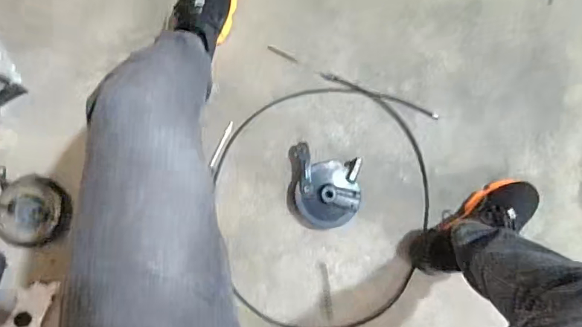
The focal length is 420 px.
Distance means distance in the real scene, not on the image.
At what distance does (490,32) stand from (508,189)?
1.101ft

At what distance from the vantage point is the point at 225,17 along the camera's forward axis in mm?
799

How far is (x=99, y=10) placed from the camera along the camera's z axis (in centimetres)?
79.8

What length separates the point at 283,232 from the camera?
808mm

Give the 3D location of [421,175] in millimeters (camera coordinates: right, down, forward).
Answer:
(265, 26, 864)

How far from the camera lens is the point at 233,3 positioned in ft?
2.658

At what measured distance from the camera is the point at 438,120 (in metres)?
0.880

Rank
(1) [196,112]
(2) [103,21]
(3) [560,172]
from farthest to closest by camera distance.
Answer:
(3) [560,172] > (2) [103,21] > (1) [196,112]

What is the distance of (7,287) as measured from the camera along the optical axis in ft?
2.410

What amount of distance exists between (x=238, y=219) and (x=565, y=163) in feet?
2.267

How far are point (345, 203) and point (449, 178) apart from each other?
0.787 feet

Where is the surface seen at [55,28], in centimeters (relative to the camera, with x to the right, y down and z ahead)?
(-44.5, -25.4, 77.5)

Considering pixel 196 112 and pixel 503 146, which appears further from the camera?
pixel 503 146

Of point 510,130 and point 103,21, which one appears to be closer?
point 103,21

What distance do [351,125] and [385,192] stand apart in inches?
5.93

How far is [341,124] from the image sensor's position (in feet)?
2.806

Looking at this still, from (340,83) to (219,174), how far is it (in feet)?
1.000

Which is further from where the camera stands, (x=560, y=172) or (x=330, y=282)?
(x=560, y=172)

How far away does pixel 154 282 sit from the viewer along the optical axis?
32.5cm

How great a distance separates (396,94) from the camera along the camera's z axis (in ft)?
2.903

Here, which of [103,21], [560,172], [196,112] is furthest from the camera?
[560,172]

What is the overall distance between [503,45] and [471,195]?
0.320 metres

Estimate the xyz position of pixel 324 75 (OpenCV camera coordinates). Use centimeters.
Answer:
(6.7, -17.7, 85.1)
